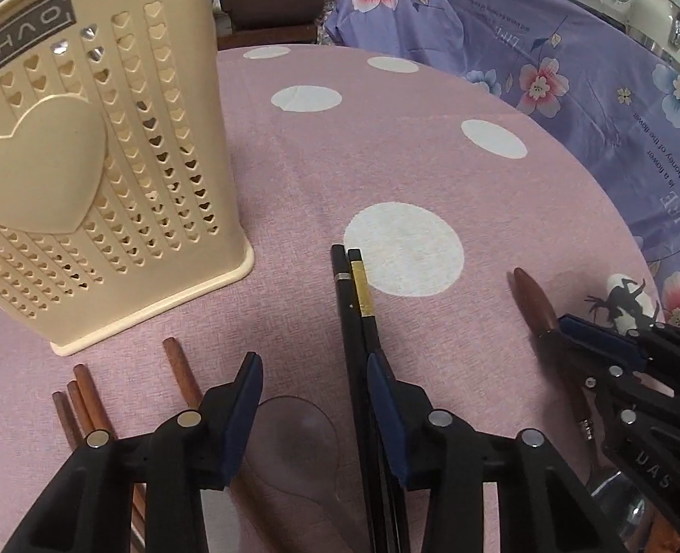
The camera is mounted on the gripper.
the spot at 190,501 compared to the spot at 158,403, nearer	The spot at 190,501.
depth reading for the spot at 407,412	8.1 centimeters.
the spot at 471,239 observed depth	18.4 centimeters.
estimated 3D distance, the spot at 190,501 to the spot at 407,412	6.0 centimeters.
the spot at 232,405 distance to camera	8.0 centimeters.
